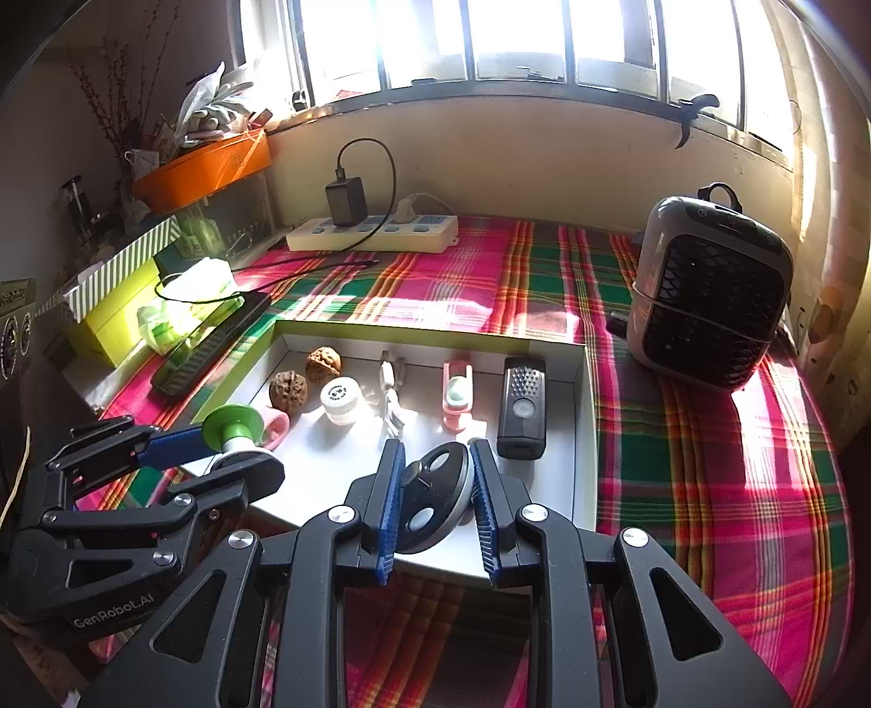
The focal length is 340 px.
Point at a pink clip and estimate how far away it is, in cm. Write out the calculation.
Pixel: (458, 372)
Opposite edges: (457, 360), (457, 432)
Size in pixels = 432 - 360 = 72 px
True size ≈ 4.6 cm
Distance = focal length · true size / size in pixels = 340 · 4.6 / 72 = 21.7 cm
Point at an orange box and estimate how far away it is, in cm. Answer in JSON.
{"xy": [204, 170], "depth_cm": 35.1}
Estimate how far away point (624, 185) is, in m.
0.373
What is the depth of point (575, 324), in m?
0.270
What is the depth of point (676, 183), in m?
0.333
